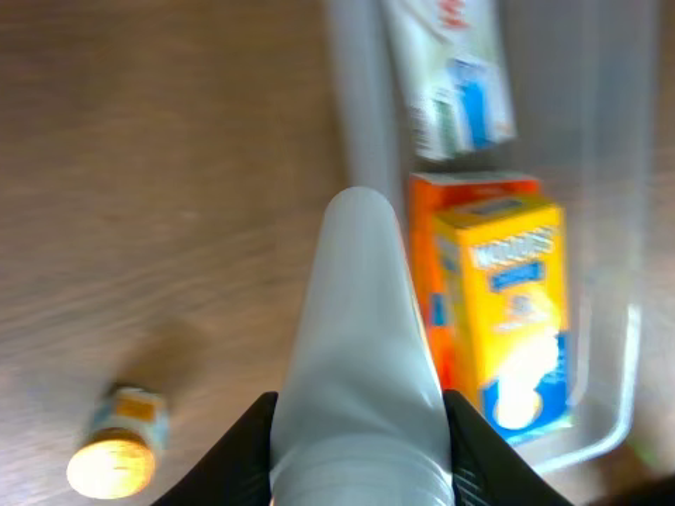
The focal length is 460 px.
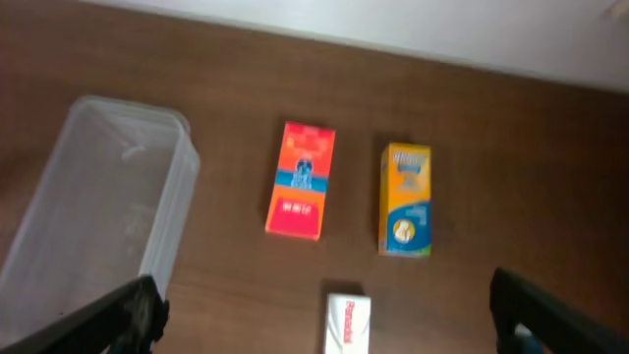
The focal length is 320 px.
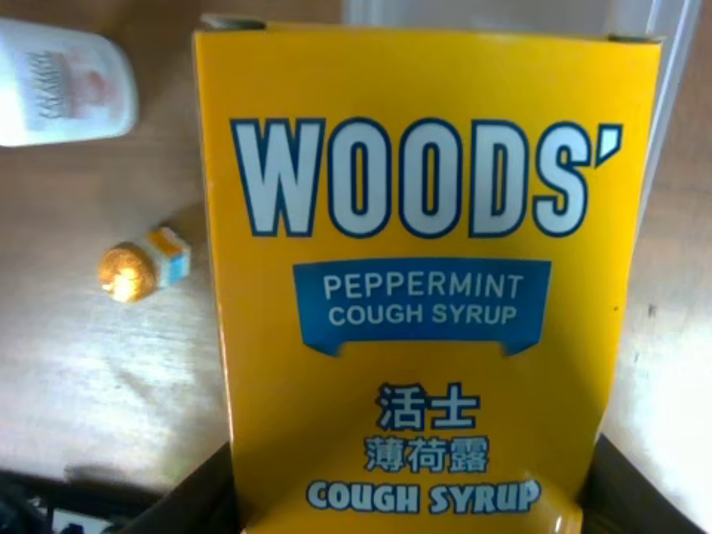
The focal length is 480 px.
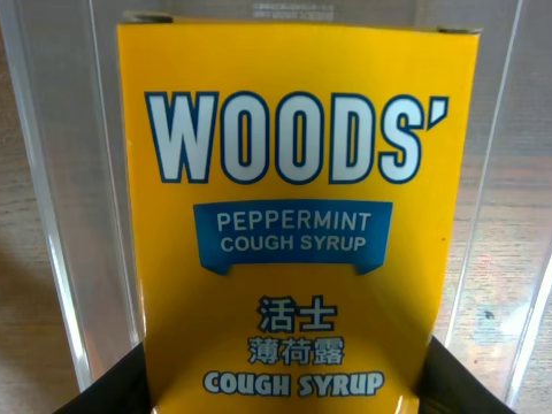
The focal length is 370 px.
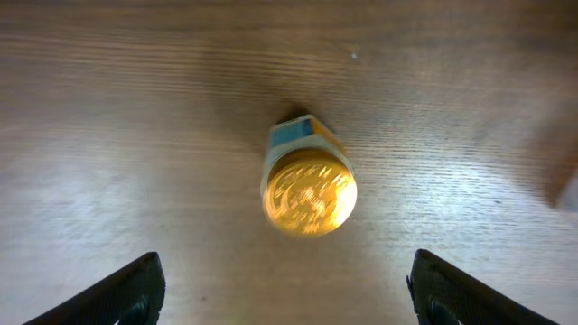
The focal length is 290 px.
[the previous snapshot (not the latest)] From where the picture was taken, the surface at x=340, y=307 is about 2.6 inches away.
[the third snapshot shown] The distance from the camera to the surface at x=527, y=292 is 2.3 inches.
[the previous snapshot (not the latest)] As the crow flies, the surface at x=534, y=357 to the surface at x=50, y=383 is 12.2 inches.
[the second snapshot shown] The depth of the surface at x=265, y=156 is 18.0 inches.
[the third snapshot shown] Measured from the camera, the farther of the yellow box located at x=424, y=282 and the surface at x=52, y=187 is the surface at x=52, y=187.
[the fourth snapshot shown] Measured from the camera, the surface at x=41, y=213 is 7.8 inches away.
